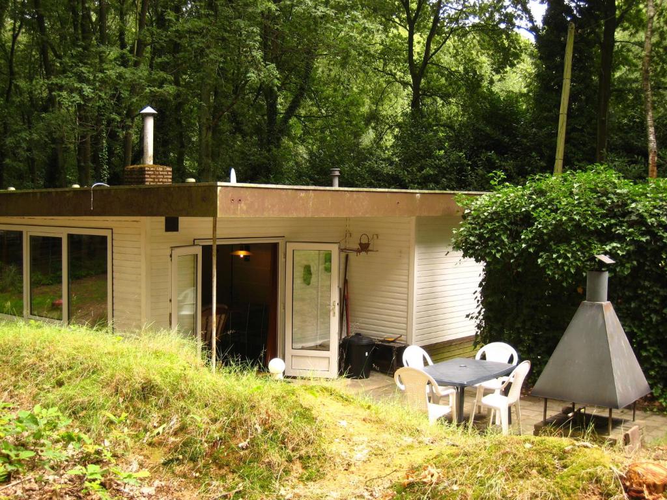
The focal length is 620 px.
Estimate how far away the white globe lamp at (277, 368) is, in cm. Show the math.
Edges: (277, 357), (277, 380)
Actual span ≈ 21.1 cm
Span in the image = 380 − 357 = 23 px
Depth = focal length × actual span / span in the image = 620 × 21.1 / 23 = 568.8 cm
